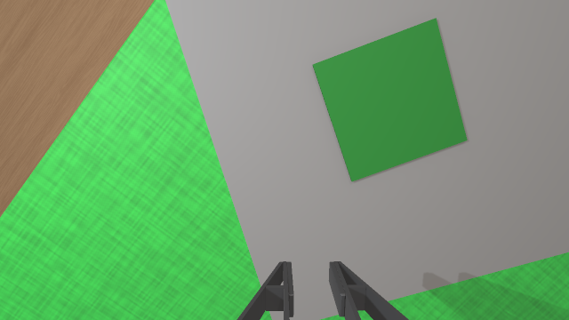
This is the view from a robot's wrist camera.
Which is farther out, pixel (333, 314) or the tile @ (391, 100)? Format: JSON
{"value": "pixel (333, 314)"}

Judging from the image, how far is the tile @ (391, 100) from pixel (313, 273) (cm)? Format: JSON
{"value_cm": 15.7}

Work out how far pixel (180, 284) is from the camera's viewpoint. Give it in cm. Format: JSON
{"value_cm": 23.8}

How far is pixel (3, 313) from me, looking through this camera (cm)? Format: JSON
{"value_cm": 23.9}

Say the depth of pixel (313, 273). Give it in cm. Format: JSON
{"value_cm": 23.9}

